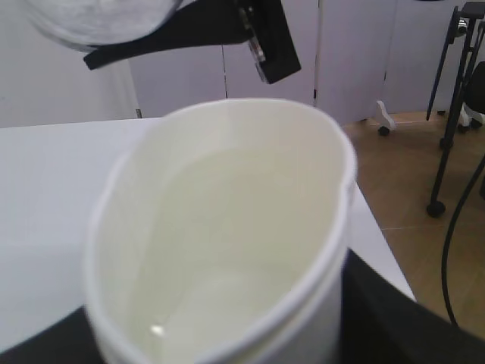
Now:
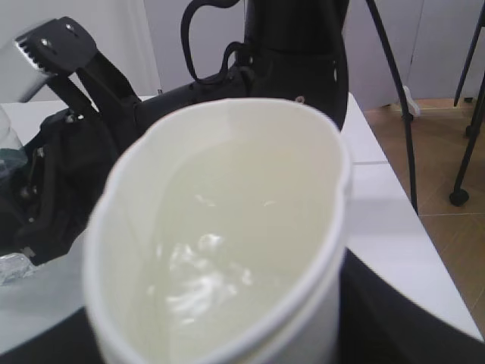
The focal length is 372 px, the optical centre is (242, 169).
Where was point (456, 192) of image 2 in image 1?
[433, 204]
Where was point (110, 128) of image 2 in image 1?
moved
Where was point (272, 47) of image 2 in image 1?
moved
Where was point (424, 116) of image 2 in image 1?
[399, 129]
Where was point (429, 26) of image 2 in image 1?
[400, 44]
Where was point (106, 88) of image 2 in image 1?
moved
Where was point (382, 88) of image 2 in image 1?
[358, 103]
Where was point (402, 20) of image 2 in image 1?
[373, 38]
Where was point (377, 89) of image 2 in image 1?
[352, 105]
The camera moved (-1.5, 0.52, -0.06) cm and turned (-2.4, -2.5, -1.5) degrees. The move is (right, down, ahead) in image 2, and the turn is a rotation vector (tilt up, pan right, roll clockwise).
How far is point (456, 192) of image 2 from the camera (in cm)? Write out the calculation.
In image 1: (433, 204)
Lens distortion: small
Corrected for the turn = (433, 204) rotated by (2.4, 2.5, 1.5) degrees = (452, 194)
Disparity in x = 452 - 456 = -4 px, too small to triangulate
Estimated depth ≈ 132.3 cm
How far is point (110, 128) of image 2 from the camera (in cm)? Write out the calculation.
In image 1: it moved, so can't triangulate
Estimated depth ≈ 22.4 cm
